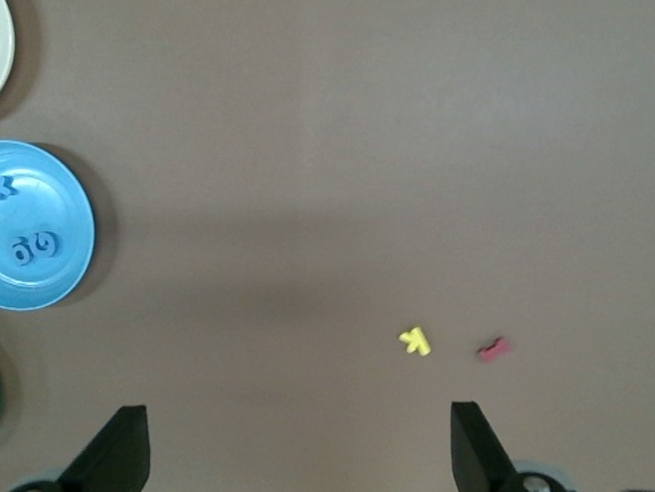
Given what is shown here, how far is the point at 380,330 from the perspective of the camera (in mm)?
590

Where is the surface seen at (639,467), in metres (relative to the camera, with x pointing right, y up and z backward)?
(0.356, -0.252, -0.587)

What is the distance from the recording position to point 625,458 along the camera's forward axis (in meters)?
0.587

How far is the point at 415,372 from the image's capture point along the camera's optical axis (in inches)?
23.43

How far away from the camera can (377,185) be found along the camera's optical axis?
0.562 meters

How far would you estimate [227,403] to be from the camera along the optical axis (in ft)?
2.059

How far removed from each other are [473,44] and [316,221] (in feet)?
0.823

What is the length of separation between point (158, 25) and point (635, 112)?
518 millimetres

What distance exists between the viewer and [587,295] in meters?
0.558

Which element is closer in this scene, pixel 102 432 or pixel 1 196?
pixel 102 432

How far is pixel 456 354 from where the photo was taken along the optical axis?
1.922 ft

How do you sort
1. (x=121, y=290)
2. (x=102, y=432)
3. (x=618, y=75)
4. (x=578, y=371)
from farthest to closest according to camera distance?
(x=121, y=290) → (x=578, y=371) → (x=618, y=75) → (x=102, y=432)

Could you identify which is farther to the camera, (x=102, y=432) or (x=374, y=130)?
(x=374, y=130)

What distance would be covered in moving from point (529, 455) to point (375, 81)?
459mm

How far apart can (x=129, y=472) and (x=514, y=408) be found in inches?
21.23

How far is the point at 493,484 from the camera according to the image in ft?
0.374

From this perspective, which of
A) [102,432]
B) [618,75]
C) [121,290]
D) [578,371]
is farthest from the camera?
[121,290]

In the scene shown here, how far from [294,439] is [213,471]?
0.372ft

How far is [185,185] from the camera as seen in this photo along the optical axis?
1.920 feet

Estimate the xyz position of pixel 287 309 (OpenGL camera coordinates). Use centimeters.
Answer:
(-4.6, -7.2, -59.8)

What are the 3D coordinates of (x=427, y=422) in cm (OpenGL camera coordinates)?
(11.6, -20.5, -60.4)

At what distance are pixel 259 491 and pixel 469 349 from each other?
0.313 meters

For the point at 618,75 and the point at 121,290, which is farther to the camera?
the point at 121,290
